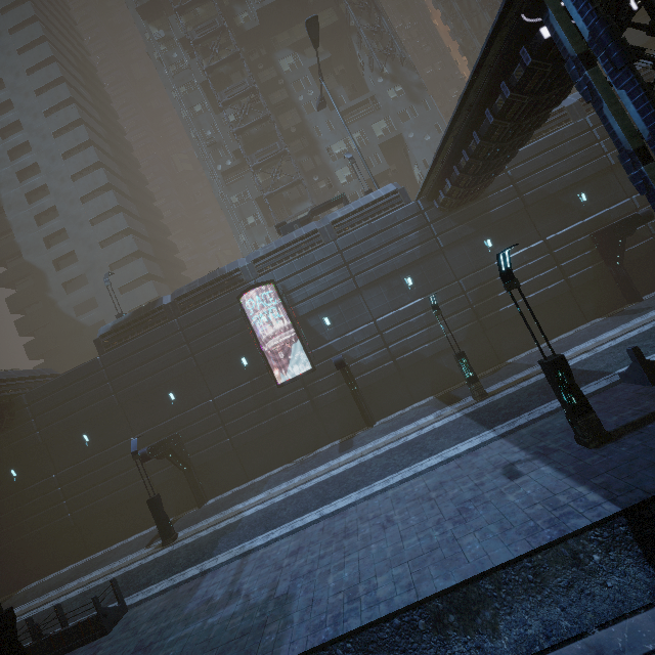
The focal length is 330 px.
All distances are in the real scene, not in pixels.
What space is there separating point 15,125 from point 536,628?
6214 cm

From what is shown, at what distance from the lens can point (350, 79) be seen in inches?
1655

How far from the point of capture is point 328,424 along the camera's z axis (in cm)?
2142

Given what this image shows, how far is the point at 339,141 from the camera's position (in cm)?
3709

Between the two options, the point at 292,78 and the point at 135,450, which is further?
the point at 292,78

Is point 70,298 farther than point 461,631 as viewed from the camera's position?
Yes

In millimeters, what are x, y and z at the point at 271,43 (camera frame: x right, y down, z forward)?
(-6509, -33143, 38219)

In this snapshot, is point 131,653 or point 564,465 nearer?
point 564,465

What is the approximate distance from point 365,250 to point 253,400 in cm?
1243

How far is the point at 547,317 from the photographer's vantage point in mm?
20906

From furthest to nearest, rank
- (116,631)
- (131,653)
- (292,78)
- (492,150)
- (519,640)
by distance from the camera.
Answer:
(292,78), (492,150), (116,631), (131,653), (519,640)

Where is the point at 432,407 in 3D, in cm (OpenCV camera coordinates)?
(592, 453, 1848)

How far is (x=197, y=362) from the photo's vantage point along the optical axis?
22.1 metres

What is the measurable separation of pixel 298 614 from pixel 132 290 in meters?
38.5

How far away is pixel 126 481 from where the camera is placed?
21.9 m

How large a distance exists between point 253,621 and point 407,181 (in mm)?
43062

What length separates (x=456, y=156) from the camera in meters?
16.4

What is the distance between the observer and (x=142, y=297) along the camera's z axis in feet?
123

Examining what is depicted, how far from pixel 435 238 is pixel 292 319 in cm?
1079

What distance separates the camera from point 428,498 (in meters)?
9.84

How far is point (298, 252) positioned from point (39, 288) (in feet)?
116

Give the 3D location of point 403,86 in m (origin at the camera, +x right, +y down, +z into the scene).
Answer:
(8.58, -27.14, 36.88)

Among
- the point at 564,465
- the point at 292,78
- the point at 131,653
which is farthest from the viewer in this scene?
the point at 292,78
